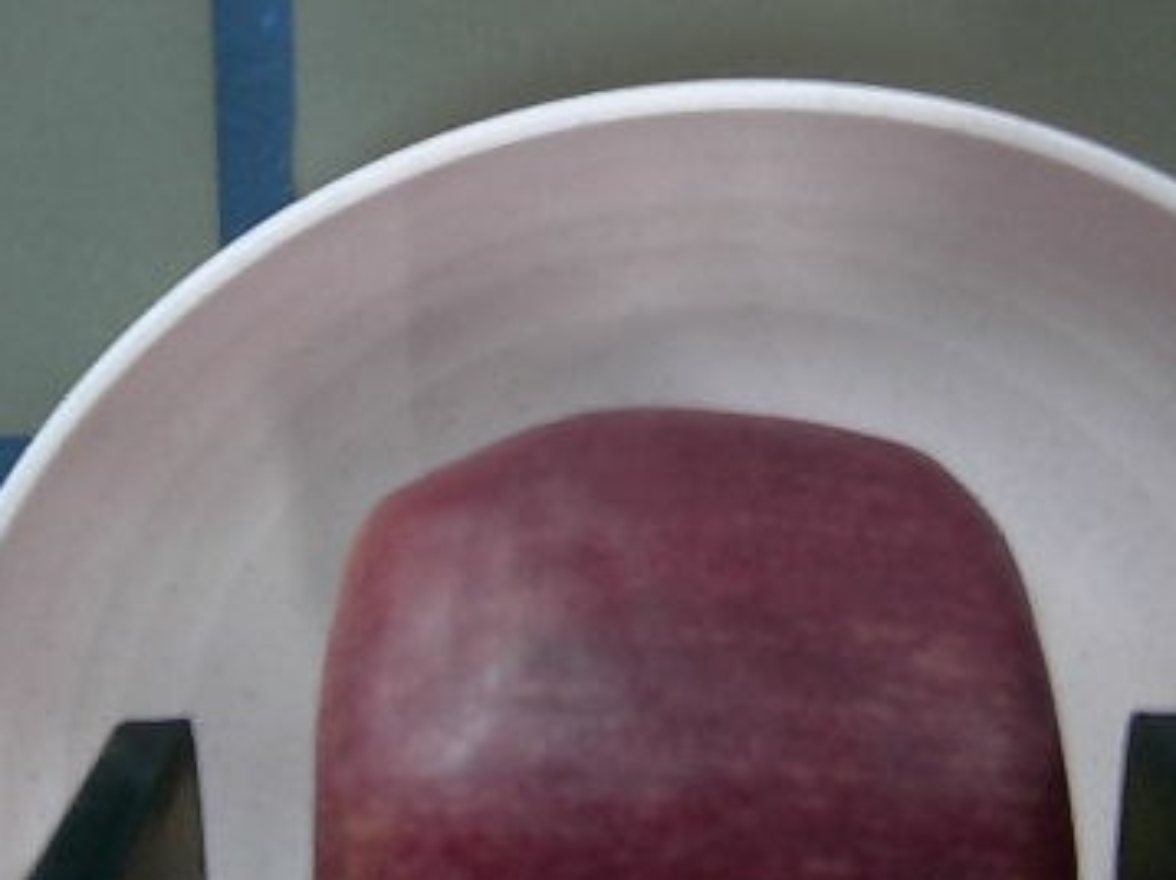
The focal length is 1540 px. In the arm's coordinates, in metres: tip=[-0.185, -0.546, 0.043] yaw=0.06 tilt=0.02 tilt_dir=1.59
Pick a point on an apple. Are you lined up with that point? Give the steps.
Apple: at (704, 789)
Going straight down, the gripper lands at: (656, 761)
Gap right in the image ≈ 0.002 m
Gap up in the image ≈ 0.015 m
Image right, in the arm's axes = (cos(yaw), sin(yaw)) = (cos(0.06), sin(0.06)) = (0.998, 0.060)
Image up, in the arm's axes = (-sin(yaw), cos(yaw)) = (-0.060, 0.998)
Move = gap right · image right + gap up · image up = 0.002 · (0.998, 0.060) + 0.015 · (-0.060, 0.998) = (0.001, 0.015) m
Goal = tip + move = (-0.185, -0.546) + (0.001, 0.015) = (-0.184, -0.531) m
Distance to move = √(0.001² + 0.015²) = 0.015 m
Lined up (within 0.02 m)? 0.015 < 0.02, so yes
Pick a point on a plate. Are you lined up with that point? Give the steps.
Plate: at (783, 234)
Going straight down, the gripper lands at: (656, 761)
Gap right in the image ≈ 0.016 m
Gap up in the image ≈ 0.052 m
Image right, in the arm's axes = (cos(yaw), sin(yaw)) = (cos(0.06), sin(0.06)) = (0.998, 0.060)
Image up, in the arm's axes = (-sin(yaw), cos(yaw)) = (-0.060, 0.998)
Move = gap right · image right + gap up · image up = 0.016 · (0.998, 0.060) + 0.052 · (-0.060, 0.998) = (0.013, 0.053) m
Goal = tip + move = (-0.185, -0.546) + (0.013, 0.053) = (-0.172, -0.493) m
Distance to move = √(0.013² + 0.053²) = 0.055 m
Lined up (within 0.02 m)? 0.055 ≥ 0.02, so no
